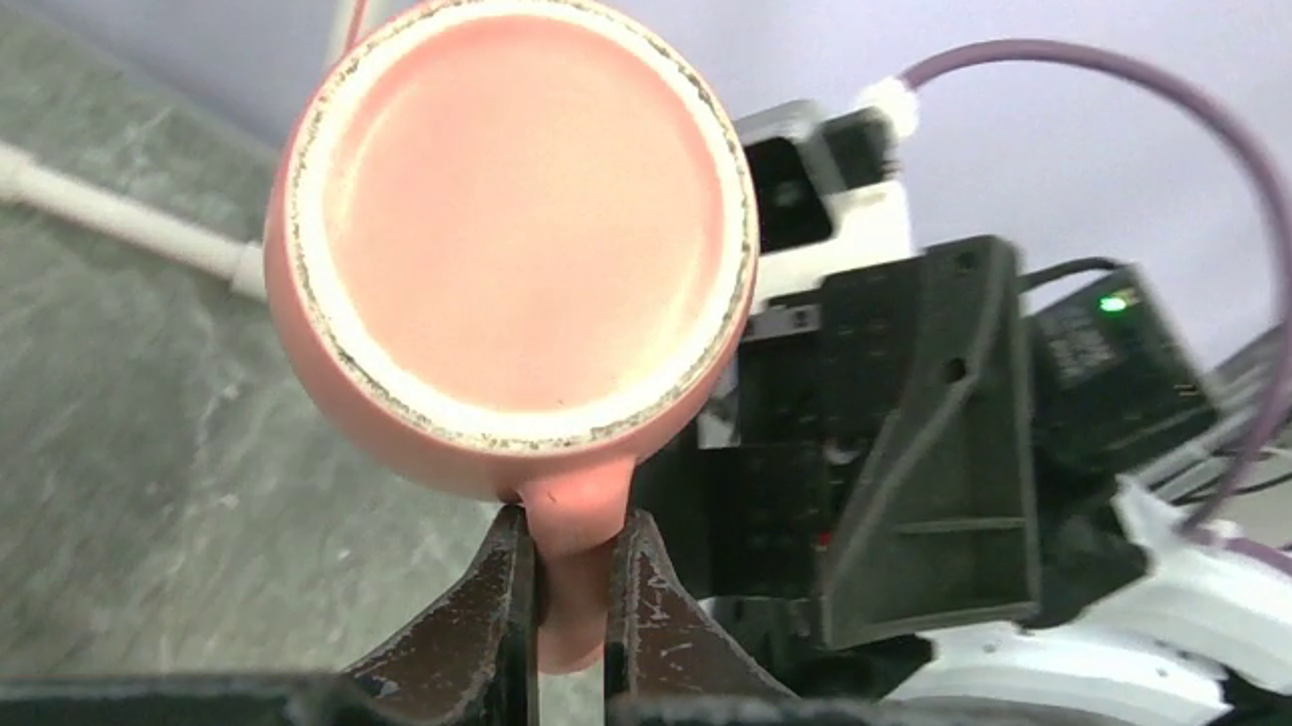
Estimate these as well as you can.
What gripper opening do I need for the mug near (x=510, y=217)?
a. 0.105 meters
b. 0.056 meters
b
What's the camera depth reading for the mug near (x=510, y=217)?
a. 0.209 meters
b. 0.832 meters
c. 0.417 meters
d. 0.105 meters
d
